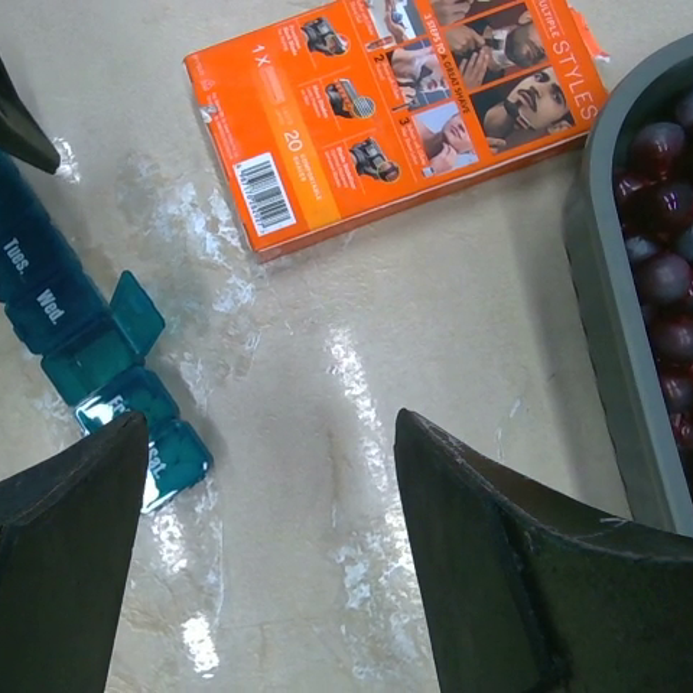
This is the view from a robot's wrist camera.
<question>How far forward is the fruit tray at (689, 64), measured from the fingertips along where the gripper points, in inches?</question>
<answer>Around 5.7 in forward.</answer>
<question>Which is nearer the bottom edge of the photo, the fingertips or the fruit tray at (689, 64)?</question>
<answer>The fingertips are closer to the bottom edge than the fruit tray at (689, 64).</answer>
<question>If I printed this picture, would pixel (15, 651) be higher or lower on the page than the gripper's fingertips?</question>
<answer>In the picture, pixel (15, 651) appears lower than the gripper's fingertips.</answer>
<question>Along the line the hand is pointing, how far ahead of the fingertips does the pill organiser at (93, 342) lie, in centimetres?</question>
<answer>8.8 cm forward.</answer>
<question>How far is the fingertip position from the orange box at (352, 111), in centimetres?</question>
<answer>Close to 16.9 cm.</answer>
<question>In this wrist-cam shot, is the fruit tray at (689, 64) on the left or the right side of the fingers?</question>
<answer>Pretty sure it's right.</answer>
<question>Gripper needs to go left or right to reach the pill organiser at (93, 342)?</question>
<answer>Confirmed: left.</answer>
